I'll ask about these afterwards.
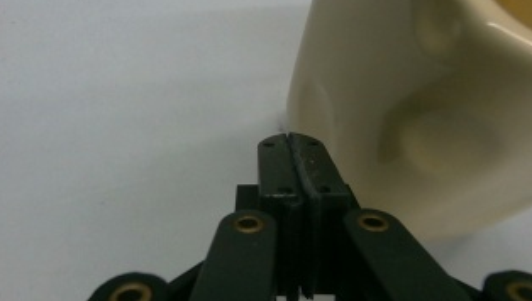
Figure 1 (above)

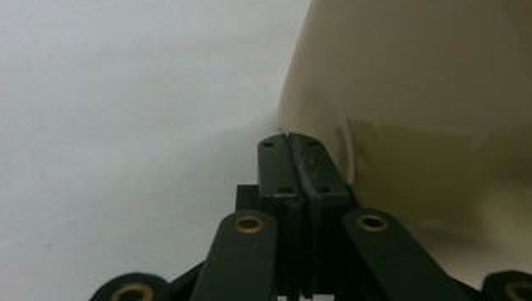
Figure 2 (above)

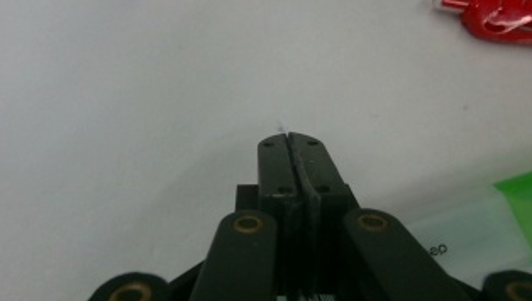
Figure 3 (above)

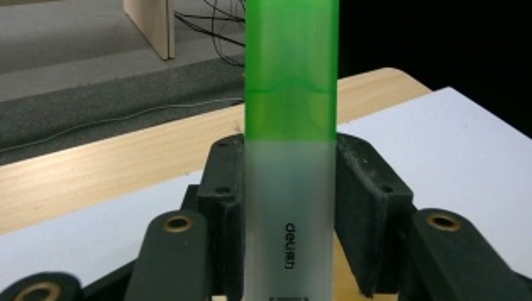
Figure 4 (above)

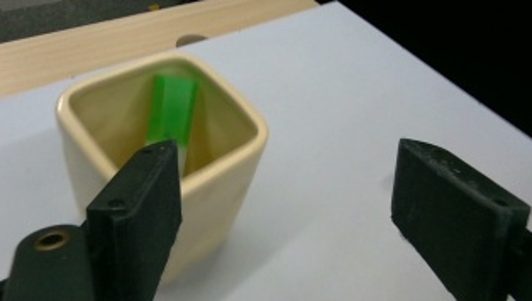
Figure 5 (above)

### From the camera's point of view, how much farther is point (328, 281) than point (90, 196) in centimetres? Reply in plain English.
8.5 cm more distance.

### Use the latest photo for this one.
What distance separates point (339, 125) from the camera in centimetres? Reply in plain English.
37.9 cm.

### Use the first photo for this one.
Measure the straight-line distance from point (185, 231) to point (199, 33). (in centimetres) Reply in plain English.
Approximately 11.7 cm.

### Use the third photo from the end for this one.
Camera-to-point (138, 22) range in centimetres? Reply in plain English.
It's 13.9 cm away.

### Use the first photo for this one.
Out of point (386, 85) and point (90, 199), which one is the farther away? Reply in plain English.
Probably point (90, 199).

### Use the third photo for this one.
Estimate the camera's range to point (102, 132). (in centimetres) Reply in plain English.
It's roughly 12.9 cm from the lens.

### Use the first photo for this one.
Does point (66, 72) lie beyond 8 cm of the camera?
yes

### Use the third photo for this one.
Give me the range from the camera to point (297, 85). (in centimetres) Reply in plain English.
That's 13.2 cm.

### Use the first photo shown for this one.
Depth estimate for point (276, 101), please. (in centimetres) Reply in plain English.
About 19.0 cm.

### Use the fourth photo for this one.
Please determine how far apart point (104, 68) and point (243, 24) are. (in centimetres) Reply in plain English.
85.6 cm or so.

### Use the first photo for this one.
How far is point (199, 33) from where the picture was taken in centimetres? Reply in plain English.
It's about 20.9 cm away.

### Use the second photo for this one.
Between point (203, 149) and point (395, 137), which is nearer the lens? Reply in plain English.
Point (395, 137) is closer to the camera.

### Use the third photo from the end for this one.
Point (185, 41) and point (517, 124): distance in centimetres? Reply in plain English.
Somewhere around 12.2 cm.

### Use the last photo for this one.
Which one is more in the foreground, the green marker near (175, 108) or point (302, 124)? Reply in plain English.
Pretty sure it's the green marker near (175, 108).

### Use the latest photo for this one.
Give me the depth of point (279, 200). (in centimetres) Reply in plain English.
Its depth is about 30.2 cm.

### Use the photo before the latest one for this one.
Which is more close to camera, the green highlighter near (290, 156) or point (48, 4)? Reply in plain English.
Closer: the green highlighter near (290, 156)

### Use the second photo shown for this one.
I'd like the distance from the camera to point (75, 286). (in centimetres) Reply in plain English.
Roughly 11.3 cm.

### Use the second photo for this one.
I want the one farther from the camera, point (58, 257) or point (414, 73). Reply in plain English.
Point (58, 257).

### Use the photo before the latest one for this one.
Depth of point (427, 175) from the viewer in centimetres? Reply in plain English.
Roughly 38.6 cm from the viewpoint.

